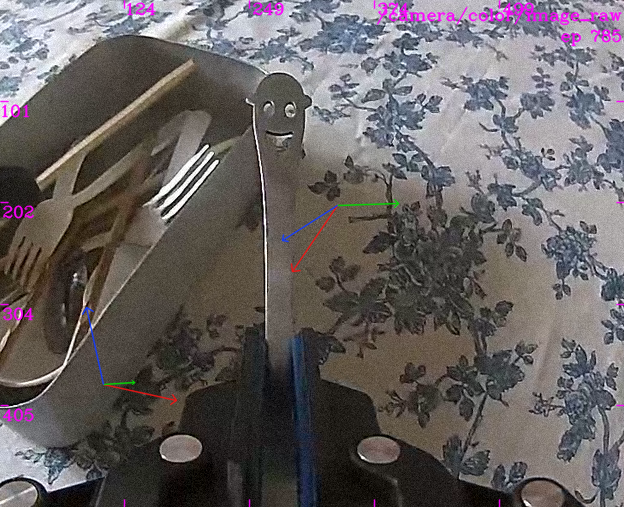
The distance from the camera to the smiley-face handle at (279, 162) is 147mm.
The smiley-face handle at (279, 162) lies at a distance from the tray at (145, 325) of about 101mm.
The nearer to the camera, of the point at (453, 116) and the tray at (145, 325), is the tray at (145, 325).
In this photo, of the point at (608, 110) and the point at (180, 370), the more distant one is the point at (608, 110).
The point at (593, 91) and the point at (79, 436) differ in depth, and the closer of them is the point at (79, 436).
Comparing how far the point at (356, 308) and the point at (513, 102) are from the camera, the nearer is the point at (356, 308).
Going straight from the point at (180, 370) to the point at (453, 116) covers 228mm.
